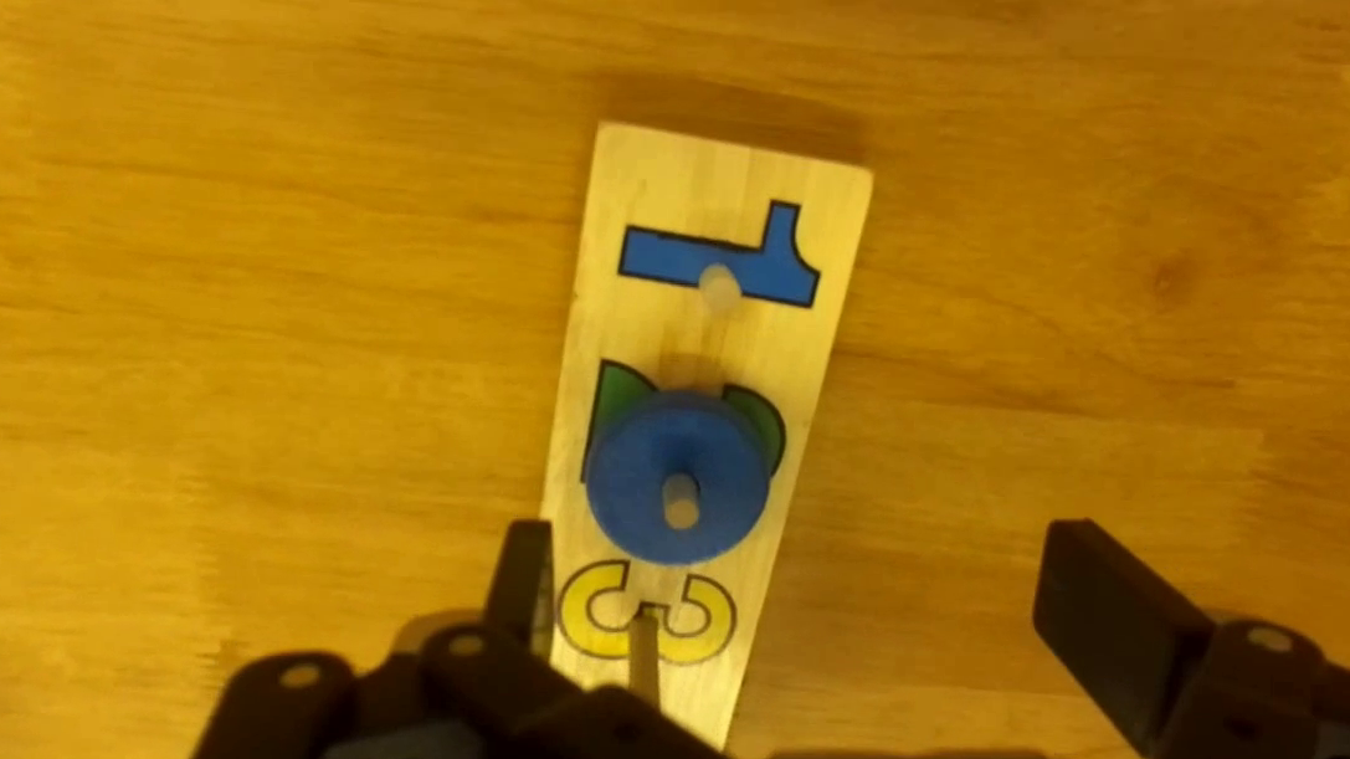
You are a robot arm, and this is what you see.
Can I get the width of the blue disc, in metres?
About 0.038 metres

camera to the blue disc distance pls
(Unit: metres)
About 0.186 metres

